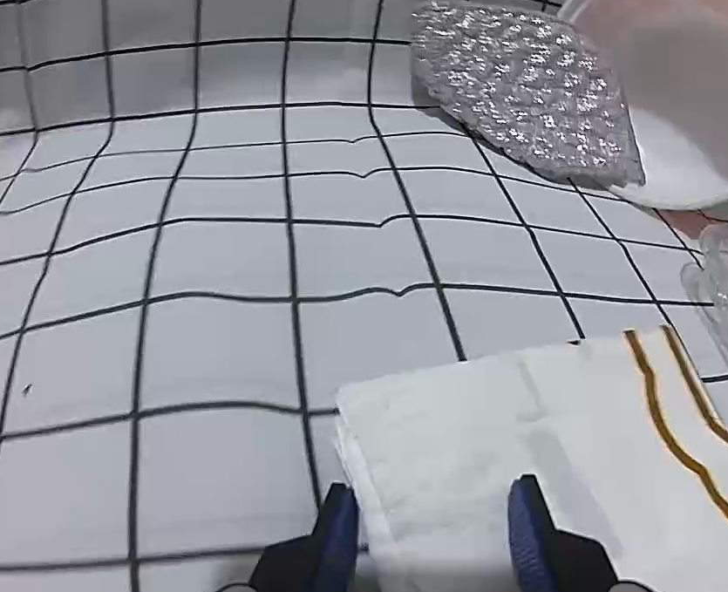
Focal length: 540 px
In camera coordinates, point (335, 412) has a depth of 0.136 m.
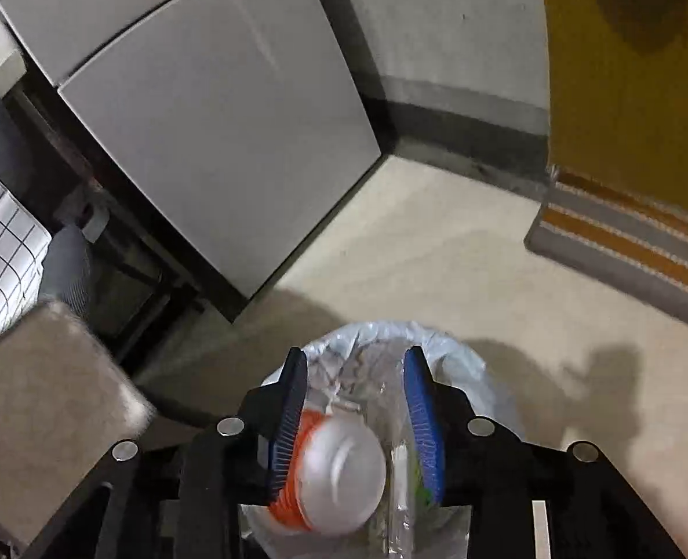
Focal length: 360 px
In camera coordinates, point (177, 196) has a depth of 0.560 m.
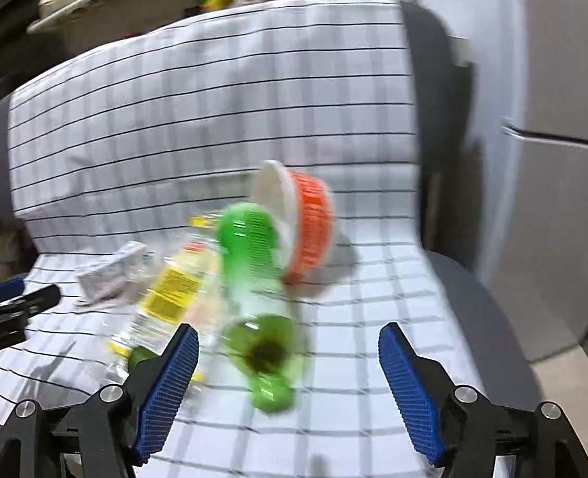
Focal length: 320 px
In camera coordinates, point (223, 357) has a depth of 0.285 m.
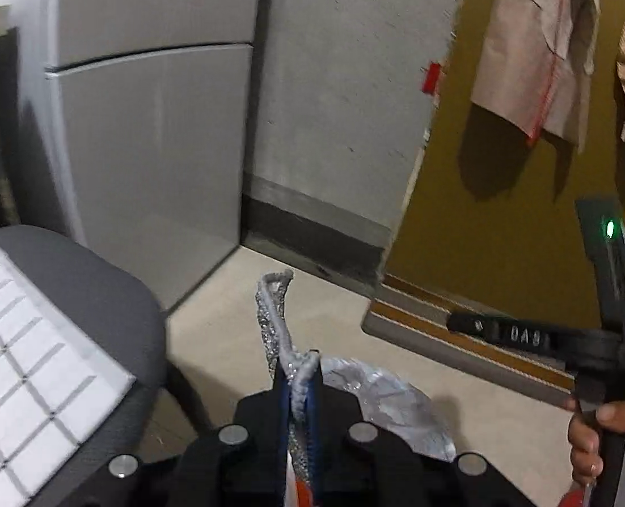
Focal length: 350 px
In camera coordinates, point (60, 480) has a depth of 0.120 m.
